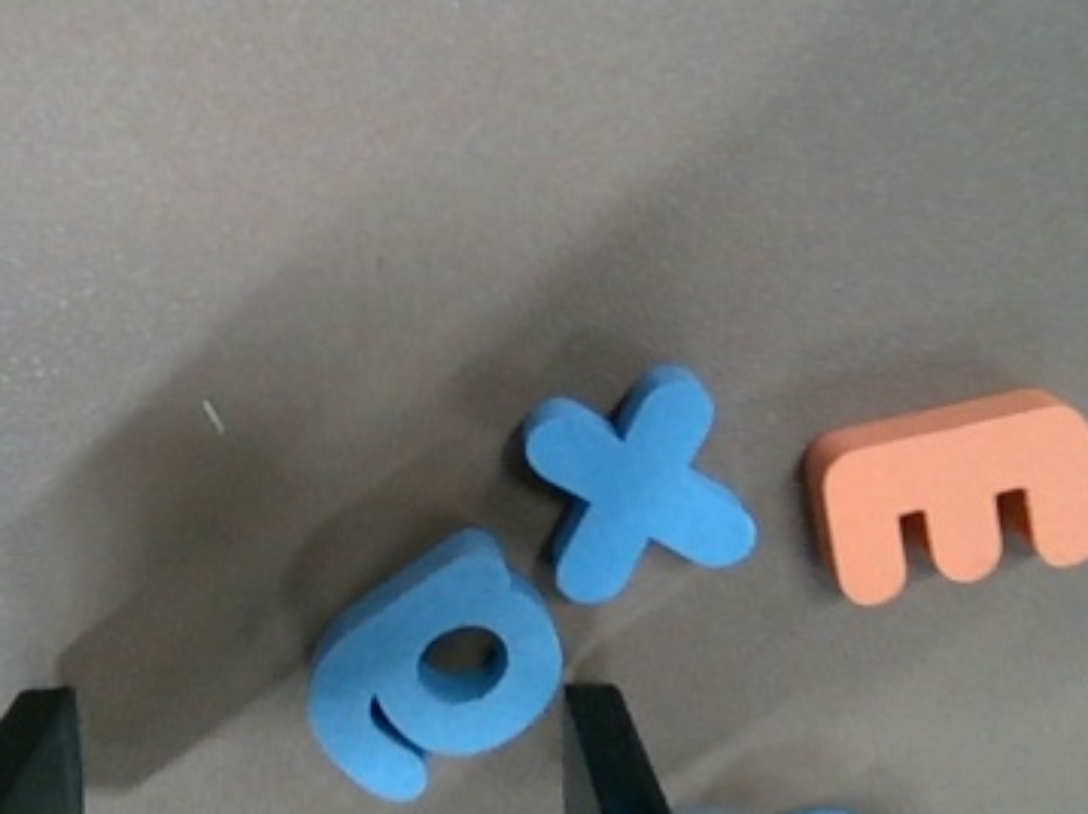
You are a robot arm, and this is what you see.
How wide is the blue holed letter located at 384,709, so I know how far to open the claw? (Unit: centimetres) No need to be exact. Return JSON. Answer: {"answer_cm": 3}
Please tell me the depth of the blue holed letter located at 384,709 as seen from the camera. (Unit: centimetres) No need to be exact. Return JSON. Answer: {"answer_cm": 14}
